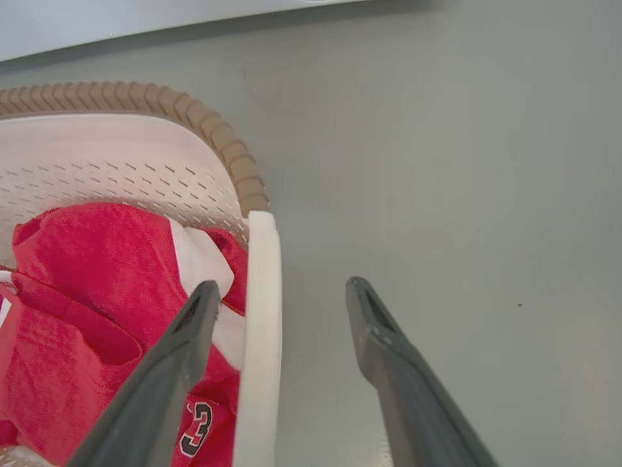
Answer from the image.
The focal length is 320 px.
Looking at this photo, what's the depth of pixel 325,348? -> 224 mm.
Looking at this photo, what's the depth of pixel 322,98? -> 268 mm.
Looking at this photo, what's the depth of pixel 575,360? -> 213 mm.
Looking at this photo, what's the depth of pixel 529,168? -> 244 mm.
Looking at this photo, what's the depth of pixel 509,164? -> 246 mm.
Looking at this photo, what's the depth of pixel 621,285? -> 222 mm.
